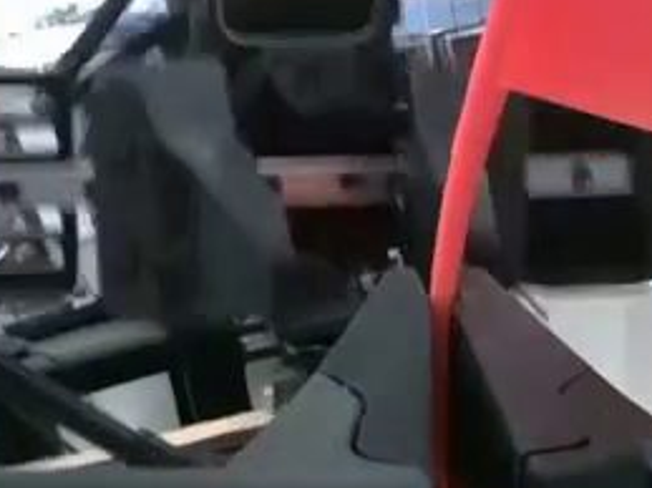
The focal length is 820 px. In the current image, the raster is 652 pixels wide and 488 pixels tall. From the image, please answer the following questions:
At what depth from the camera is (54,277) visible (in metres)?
0.214

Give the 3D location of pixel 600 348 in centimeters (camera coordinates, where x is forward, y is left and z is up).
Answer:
(52.2, -17.5, -6.5)

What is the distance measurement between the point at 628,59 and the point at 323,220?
13.2 centimetres

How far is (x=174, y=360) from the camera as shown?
1.045 meters

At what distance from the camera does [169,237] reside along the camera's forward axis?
169 mm

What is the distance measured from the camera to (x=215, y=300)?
162 millimetres

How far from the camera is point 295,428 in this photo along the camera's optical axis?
6.6 cm

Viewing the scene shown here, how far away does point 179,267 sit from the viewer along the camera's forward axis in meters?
0.168

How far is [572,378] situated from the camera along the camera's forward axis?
0.075 m

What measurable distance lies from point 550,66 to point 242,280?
77 mm

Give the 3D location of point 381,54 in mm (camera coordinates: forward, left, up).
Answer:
(220, -15, 53)

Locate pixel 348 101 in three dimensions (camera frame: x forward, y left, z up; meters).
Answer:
(0.221, -0.006, 0.039)

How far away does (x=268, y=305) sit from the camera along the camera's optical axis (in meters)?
0.150

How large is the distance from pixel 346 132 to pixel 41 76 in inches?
3.22

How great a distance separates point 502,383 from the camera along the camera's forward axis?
7.3 cm
